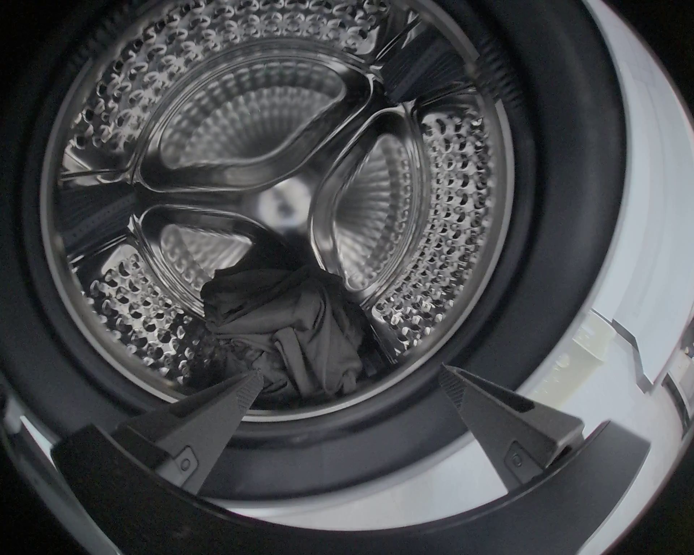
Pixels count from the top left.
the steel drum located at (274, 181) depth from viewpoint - 22 centimetres.
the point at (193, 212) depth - 22 centimetres.
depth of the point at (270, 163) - 21 centimetres.
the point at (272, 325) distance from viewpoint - 18 centimetres.
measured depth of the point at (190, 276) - 25 centimetres.
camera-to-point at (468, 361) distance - 12 centimetres.
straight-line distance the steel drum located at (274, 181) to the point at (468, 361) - 29 centimetres.
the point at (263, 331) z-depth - 18 centimetres.
